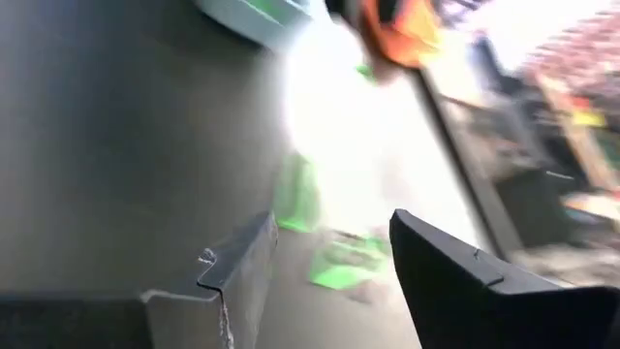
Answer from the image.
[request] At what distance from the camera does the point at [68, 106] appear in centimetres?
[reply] 17.7 cm
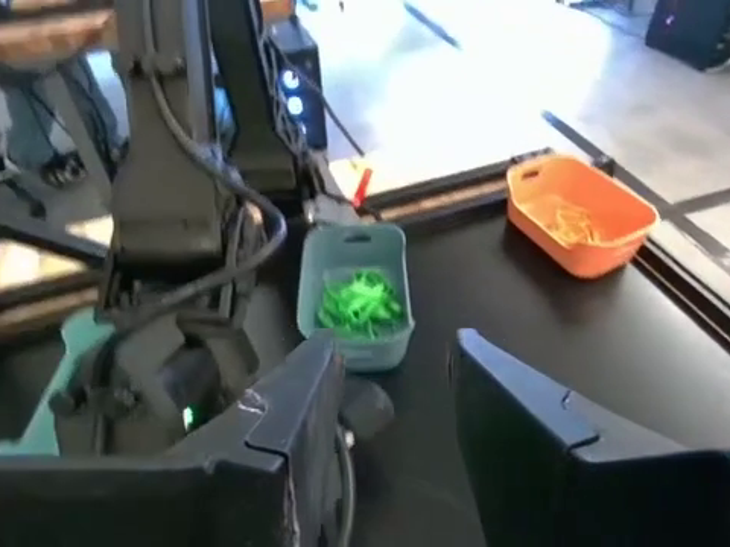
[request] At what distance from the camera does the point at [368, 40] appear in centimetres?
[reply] 337.3 cm
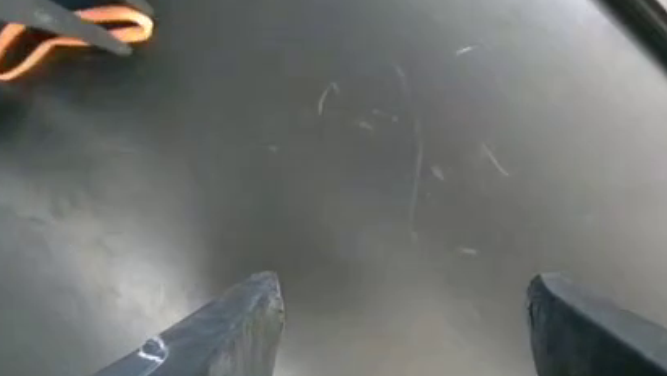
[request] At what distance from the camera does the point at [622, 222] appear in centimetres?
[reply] 29.7 cm
